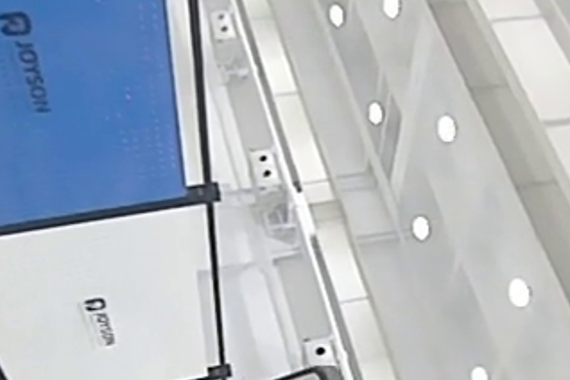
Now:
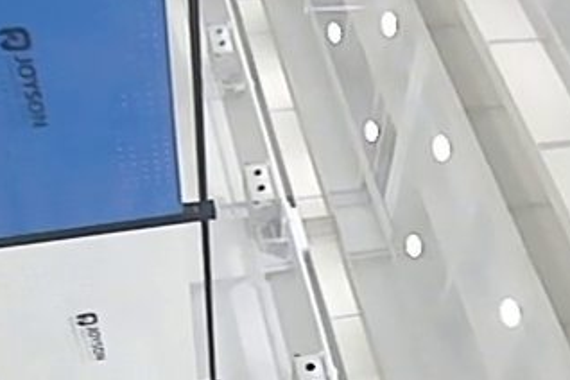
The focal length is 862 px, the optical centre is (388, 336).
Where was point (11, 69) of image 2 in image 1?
[12, 54]
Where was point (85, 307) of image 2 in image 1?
[92, 292]
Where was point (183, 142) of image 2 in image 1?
[186, 125]
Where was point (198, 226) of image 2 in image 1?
[203, 210]
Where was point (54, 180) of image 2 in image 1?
[59, 166]
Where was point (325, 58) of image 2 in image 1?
[327, 41]
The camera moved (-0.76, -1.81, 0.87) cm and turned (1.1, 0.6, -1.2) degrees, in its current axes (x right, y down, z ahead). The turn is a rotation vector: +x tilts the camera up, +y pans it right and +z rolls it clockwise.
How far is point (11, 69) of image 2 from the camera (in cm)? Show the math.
Match in image 1: (12, 54)
Lens distortion: too large to triangulate
Depth ≈ 255.4 cm
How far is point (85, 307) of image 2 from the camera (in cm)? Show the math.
Match in image 1: (92, 292)
Lens distortion: small
Without the rotation = (92, 292) rotated by (-1.1, -0.6, 1.2) degrees = (83, 302)
Disparity in y = 302 − 307 = -5 px, too small to triangulate
Depth ≈ 363.1 cm
